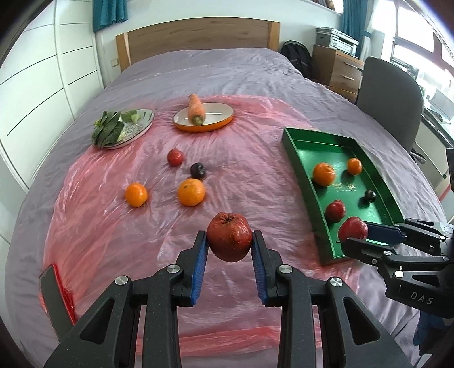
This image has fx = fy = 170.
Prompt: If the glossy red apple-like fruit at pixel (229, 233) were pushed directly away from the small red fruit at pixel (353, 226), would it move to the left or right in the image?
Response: Left.

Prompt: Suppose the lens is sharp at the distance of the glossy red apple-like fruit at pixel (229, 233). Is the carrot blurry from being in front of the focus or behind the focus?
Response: Behind the focus.

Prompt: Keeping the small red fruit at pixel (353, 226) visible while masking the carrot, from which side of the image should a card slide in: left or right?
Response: Left.

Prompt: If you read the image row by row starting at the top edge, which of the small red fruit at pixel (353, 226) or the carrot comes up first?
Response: The carrot.

